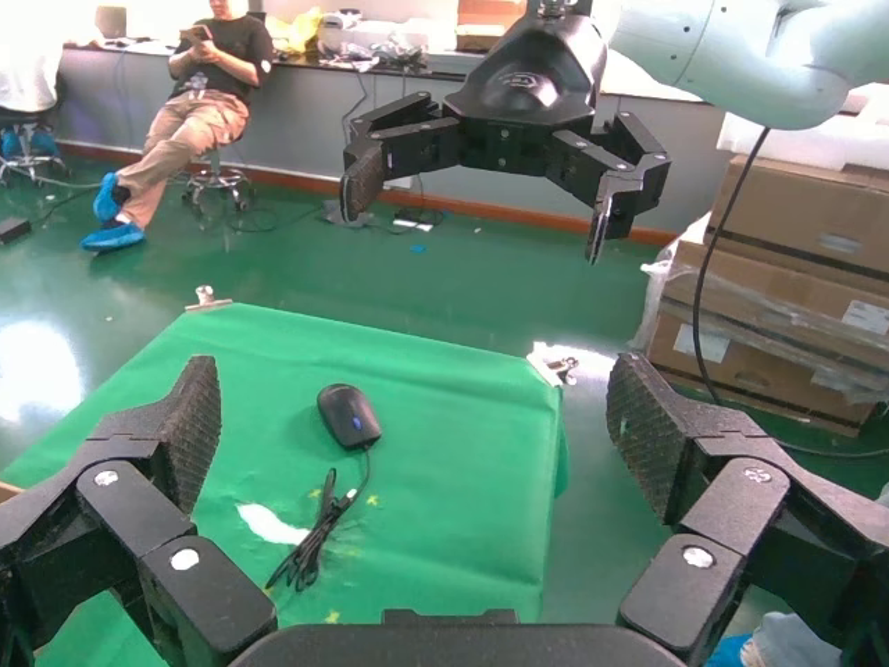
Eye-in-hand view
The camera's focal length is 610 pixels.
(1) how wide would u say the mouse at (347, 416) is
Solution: 63 mm
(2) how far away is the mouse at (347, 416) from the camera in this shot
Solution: 757 mm
